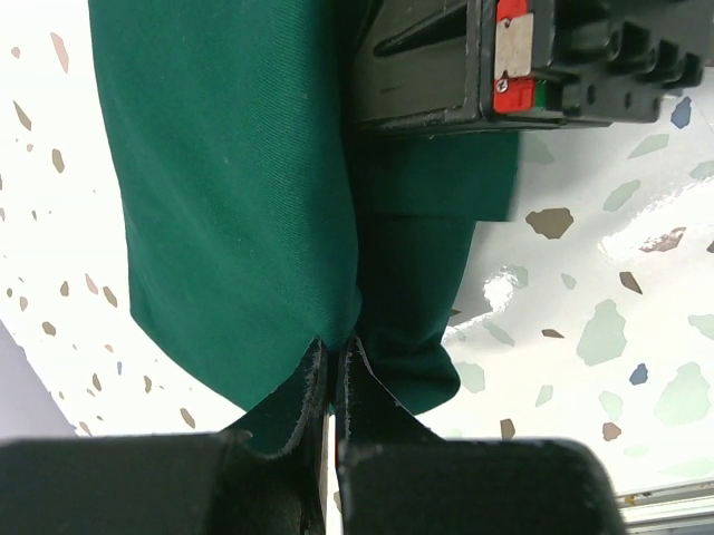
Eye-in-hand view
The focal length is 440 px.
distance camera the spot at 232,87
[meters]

The depth of the spot at 232,87 is 0.137m.

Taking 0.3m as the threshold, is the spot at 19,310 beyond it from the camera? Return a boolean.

true

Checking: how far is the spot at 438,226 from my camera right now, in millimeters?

The distance between the lens and the spot at 438,226 is 177mm.

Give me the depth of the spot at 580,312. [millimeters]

The range from the camera to the spot at 580,312 is 206mm.

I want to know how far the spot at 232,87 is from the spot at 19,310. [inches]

The Euclidean distance from the spot at 232,87 to the spot at 19,310 measures 16.8in.

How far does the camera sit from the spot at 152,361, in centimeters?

In camera coordinates, the spot at 152,361 has a depth of 35.8cm.

